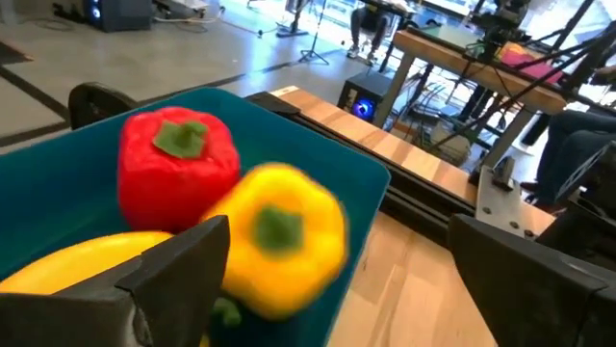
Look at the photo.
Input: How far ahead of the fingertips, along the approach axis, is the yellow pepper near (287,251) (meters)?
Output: 0.031 m
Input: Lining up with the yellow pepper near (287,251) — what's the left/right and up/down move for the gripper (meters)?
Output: left 0.022 m, down 0.029 m
